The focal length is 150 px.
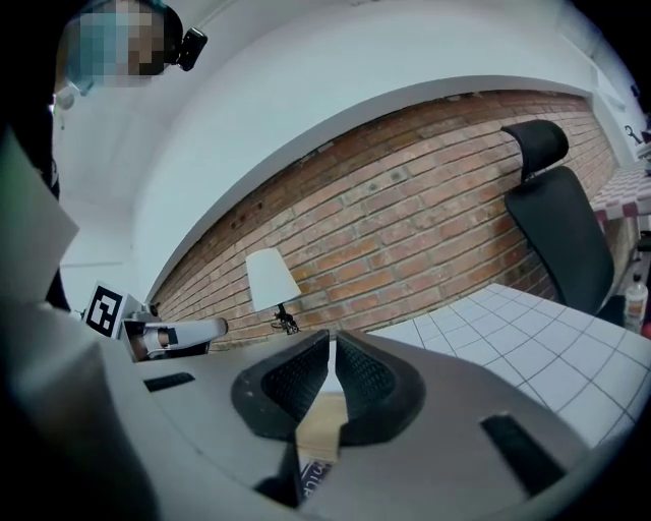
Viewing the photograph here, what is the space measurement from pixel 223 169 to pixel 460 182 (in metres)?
0.911

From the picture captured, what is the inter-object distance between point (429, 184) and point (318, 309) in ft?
1.926

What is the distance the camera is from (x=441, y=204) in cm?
41.7

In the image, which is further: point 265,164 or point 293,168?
point 293,168

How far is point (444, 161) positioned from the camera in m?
0.402

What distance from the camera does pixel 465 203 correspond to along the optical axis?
0.390 m

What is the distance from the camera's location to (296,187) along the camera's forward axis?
57.6 cm

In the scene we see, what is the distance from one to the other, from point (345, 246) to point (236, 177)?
493mm

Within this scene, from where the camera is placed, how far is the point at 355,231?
0.510m

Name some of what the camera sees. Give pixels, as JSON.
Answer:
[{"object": "box", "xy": [319, 426]}]

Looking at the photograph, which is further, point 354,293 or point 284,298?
point 354,293

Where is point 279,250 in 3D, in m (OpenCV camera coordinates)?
(-0.204, -0.027, 0.608)

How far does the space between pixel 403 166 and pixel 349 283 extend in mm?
445

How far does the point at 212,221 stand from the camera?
655mm

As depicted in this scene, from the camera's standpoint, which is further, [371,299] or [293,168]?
[293,168]

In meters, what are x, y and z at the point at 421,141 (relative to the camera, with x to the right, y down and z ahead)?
(0.327, -0.410, 0.421)

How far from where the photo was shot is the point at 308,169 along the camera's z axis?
0.557 m

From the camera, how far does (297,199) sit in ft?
1.889
